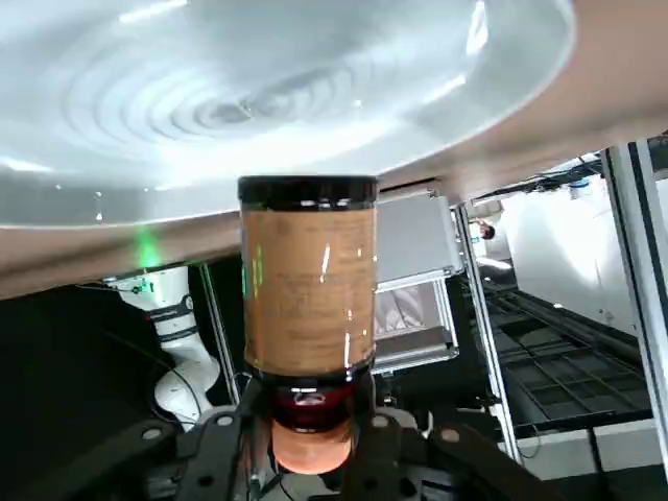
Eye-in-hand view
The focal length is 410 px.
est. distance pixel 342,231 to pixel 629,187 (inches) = 22.0
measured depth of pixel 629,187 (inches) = 20.4
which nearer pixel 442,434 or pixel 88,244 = pixel 442,434
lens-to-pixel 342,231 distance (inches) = 4.4
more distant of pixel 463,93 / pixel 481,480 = pixel 463,93
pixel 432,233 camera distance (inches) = 19.3
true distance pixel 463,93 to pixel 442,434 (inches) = 4.7
